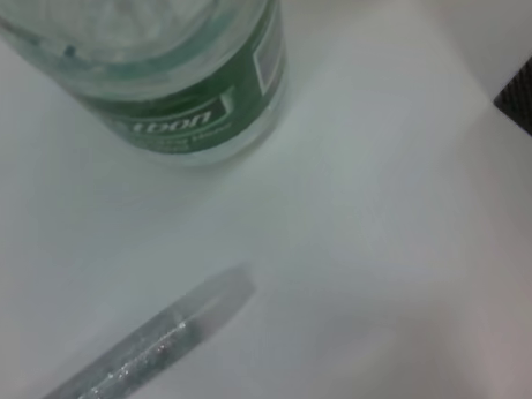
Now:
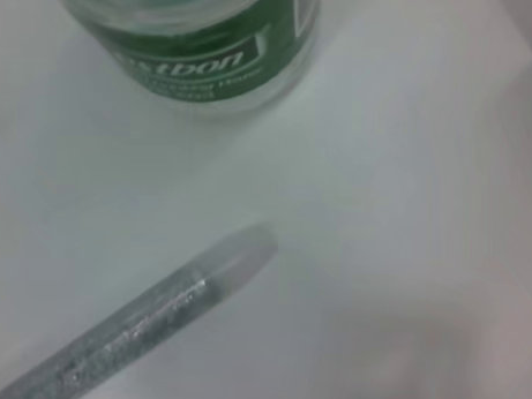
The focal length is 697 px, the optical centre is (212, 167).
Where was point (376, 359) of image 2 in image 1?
[351, 393]
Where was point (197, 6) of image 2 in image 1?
[163, 77]
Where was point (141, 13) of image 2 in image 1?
[112, 85]
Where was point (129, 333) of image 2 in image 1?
[115, 376]
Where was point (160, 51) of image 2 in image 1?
[134, 113]
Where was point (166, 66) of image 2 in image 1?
[141, 125]
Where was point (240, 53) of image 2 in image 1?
[208, 112]
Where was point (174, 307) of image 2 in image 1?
[158, 348]
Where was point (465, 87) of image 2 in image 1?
[426, 132]
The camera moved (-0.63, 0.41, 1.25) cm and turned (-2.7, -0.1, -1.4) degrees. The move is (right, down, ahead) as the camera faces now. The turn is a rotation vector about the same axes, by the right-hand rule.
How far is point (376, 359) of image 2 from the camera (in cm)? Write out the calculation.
In image 1: (351, 393)
Lens distortion: small
Corrected for the turn = (351, 393) rotated by (2.7, 0.1, 1.4) degrees = (345, 361)
Shift in x = 345 - 376 = -31 px
Pixels from centre = 345 - 212 = 133 px
Depth = (focal length × move right - pixels from centre × move ahead) / shift = (697 × (-0.63) - 133 × 1.25) / (-31) = (-439.11 - 166.25) / (-31) = -605.36 / (-31) = 19.5 cm
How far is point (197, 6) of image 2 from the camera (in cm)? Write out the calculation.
In image 1: (163, 77)
Lens distortion: small
Corrected for the turn = (163, 77) rotated by (2.7, 0.1, 1.4) degrees = (167, 42)
Shift in y = 42 - 6 = 36 px
Pixels from centre = 42 - 167 = -125 px
Depth = (focal length × move down - pixels from centre × move ahead) / shift = (697 × 0.41 - (-125) × 1.25) / 36 = (285.77 - (-156.25)) / 36 = 442.02 / 36 = 12.3 cm
